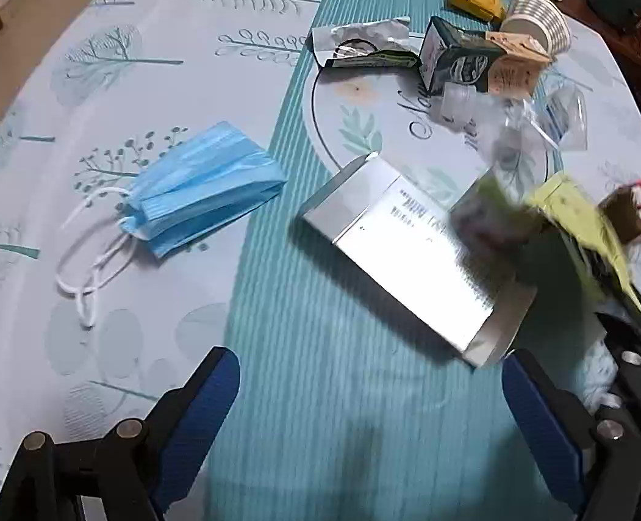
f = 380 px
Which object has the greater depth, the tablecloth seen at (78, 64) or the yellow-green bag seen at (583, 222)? The tablecloth is the farther one.
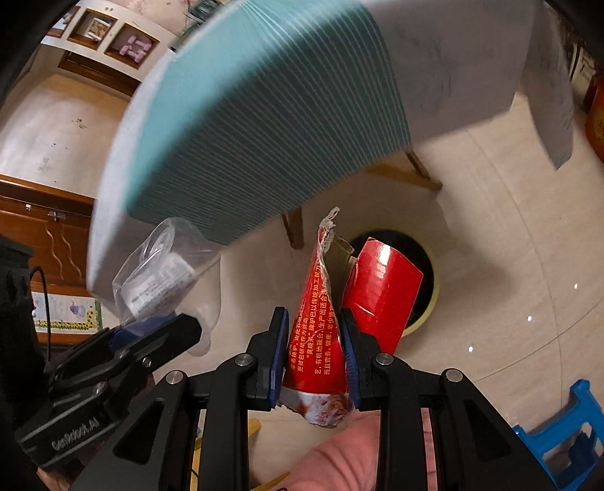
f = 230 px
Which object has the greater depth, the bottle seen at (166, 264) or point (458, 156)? Point (458, 156) is the farther one.
